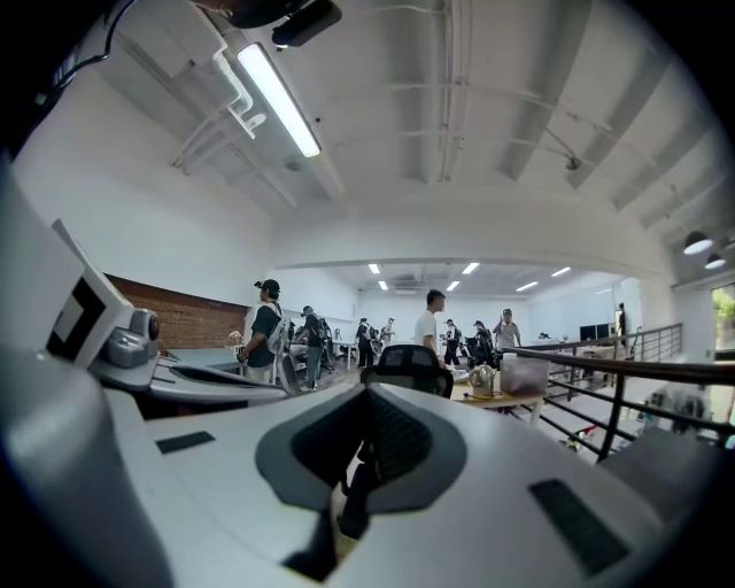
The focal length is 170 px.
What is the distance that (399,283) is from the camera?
557.7 centimetres

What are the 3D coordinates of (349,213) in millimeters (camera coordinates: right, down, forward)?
(-281, -1303, 2589)

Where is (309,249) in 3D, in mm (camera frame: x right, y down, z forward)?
(-911, -724, 2621)

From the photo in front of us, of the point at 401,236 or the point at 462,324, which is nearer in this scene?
the point at 401,236

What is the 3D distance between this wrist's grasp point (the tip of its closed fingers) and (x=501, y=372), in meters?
1.524

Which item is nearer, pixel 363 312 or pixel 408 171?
pixel 408 171

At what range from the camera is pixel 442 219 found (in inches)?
88.58

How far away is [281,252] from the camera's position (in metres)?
2.751

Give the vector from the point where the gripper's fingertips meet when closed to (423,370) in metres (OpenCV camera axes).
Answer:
(0.315, 0.360, 0.795)

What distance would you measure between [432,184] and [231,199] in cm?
307.7

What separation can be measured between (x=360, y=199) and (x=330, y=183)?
0.552 m

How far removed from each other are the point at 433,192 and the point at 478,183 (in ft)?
2.532

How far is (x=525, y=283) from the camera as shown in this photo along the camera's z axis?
484.0cm

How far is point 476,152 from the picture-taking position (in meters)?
1.834

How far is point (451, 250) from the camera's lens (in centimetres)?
214.2

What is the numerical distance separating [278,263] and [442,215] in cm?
268.0

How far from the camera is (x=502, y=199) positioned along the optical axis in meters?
2.110

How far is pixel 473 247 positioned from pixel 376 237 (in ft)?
4.432

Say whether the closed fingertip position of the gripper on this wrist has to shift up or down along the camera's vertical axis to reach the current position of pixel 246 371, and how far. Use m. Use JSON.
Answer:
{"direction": "down", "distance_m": 0.722}

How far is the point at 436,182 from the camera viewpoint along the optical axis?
2.288 m

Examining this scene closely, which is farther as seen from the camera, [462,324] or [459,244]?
[462,324]

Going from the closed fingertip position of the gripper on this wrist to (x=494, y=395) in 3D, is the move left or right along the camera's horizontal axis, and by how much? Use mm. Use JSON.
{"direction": "right", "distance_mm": 910}

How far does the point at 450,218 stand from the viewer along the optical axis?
222.9 centimetres

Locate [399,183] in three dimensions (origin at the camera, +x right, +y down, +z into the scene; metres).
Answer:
(0.508, -1.818, 2.511)

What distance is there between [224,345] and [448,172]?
13.458 feet
